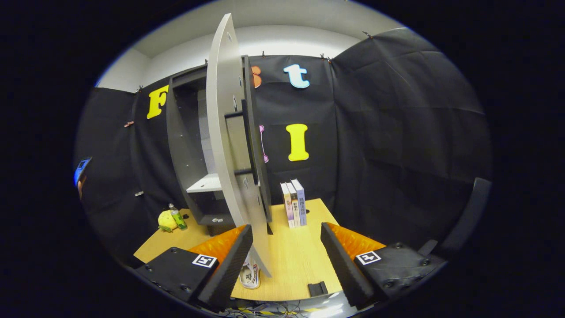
the spot at [352, 242] observed depth - 0.089 meters
the spot at [352, 246] camera distance - 0.084 meters
line length the spot at [352, 246] to the spot at [352, 242] - 0.005 meters
